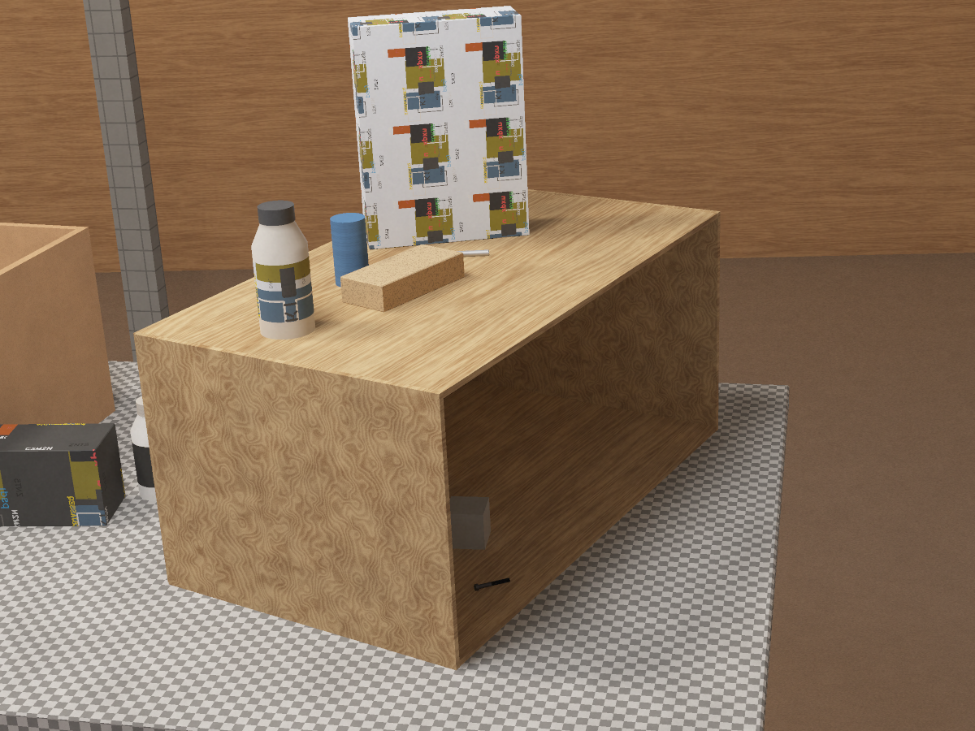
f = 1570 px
(1) Farther one, the box at (440, 126) or the bottle at (282, 274)?
Solution: the box
(2) Is it more than 14 feet from the camera to the point at (796, 629)?
Solution: no
(3) I need to know: is the point at (36, 330) nearer the camera than the point at (308, 479) is?
Solution: no
(4) Which is the closer of the two, the point at (526, 231) or the point at (920, 438)?
Solution: the point at (526, 231)
(5) Which sits in front relative to the camera, the point at (890, 117) or the bolt at (491, 584)?
Solution: the bolt at (491, 584)
(6) What's the spatial distance between the cube at (470, 522) and the point at (308, 479)? [feet]
Solution: 0.7 feet
